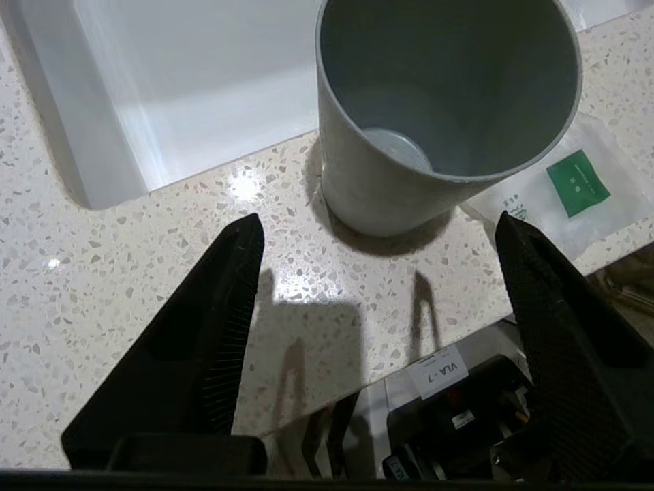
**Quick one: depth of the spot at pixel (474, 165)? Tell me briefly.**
About 18.4 centimetres.

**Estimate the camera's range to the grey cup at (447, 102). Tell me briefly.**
The grey cup at (447, 102) sits about 19.6 centimetres away.

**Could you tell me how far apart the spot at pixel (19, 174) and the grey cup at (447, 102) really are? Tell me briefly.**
approx 20.3 centimetres

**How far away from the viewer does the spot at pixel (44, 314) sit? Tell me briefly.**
The depth is 20.5 centimetres.

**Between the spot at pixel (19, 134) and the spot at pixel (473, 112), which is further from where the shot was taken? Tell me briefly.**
The farther one is the spot at pixel (19, 134).

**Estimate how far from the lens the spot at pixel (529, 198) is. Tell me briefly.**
It's about 21.8 centimetres away.

